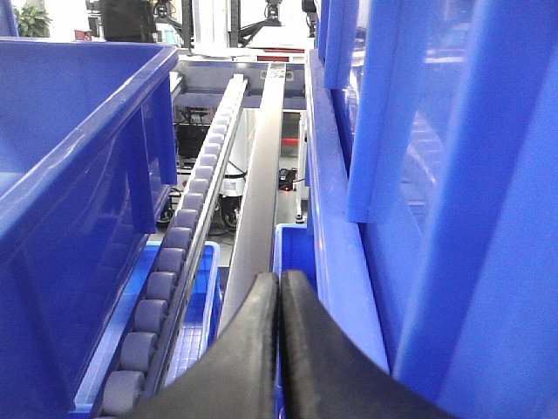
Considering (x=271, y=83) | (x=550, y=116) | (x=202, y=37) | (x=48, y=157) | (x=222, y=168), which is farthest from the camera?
(x=202, y=37)

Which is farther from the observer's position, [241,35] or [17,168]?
[241,35]

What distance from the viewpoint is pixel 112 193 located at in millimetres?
342

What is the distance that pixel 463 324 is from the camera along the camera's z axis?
0.138m

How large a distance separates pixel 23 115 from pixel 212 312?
52.8 cm

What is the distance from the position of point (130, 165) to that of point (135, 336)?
145mm

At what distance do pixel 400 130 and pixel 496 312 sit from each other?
0.321 ft

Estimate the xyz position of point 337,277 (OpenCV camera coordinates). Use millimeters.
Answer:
(24, 33, 175)

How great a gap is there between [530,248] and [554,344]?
2.3 cm

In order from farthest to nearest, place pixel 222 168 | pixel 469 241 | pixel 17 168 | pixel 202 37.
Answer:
pixel 202 37
pixel 222 168
pixel 17 168
pixel 469 241

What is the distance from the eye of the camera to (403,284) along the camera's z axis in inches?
6.51

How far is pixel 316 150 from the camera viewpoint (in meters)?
0.299

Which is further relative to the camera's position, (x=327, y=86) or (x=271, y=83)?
(x=271, y=83)

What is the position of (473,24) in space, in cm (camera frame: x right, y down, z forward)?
(4.8, -4.2, 10.7)

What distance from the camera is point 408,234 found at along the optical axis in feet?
0.652

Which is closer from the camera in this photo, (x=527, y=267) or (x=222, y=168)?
(x=527, y=267)

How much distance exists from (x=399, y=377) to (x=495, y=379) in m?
0.026

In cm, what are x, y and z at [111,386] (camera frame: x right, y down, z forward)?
(-11.9, 13.6, 31.2)

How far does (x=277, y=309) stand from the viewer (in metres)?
0.097

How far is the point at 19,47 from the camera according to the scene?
0.474 metres

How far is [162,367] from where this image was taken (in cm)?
35.2

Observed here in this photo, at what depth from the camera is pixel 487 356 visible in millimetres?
126

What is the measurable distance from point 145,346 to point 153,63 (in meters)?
0.260
